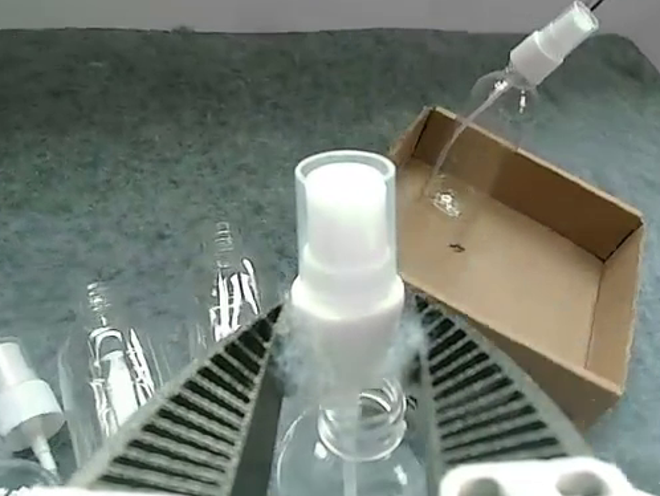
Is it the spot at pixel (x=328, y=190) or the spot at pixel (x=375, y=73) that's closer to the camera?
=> The spot at pixel (x=328, y=190), it seems.
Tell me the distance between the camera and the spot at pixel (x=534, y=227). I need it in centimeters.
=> Roughly 39.9 centimetres from the viewpoint.
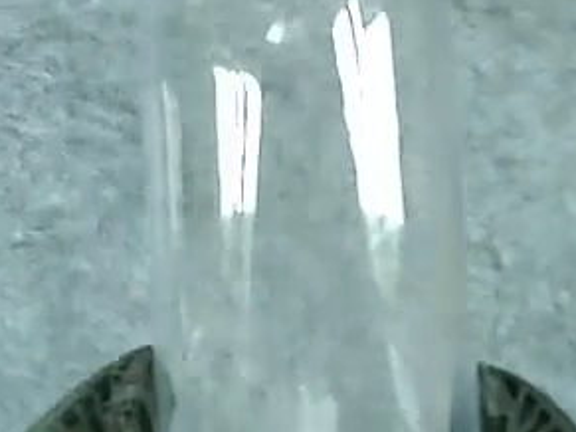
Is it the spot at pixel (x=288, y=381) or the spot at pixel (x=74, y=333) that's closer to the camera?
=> The spot at pixel (x=288, y=381), it seems.
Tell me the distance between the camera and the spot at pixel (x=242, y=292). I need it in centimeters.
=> Roughly 13.1 centimetres from the viewpoint.
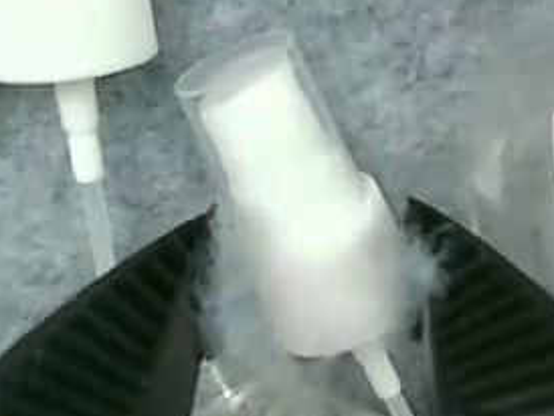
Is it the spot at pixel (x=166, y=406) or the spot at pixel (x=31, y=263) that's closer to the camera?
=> The spot at pixel (x=166, y=406), it seems.
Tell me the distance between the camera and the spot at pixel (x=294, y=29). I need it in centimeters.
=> Roughly 12.6 centimetres from the viewpoint.
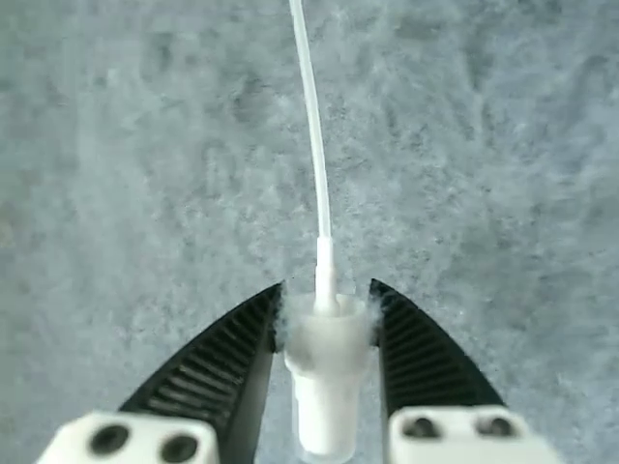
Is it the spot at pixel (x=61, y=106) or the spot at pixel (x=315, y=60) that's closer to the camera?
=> The spot at pixel (x=315, y=60), it seems.
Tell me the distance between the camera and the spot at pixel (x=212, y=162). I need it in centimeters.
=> Roughly 17.0 centimetres from the viewpoint.
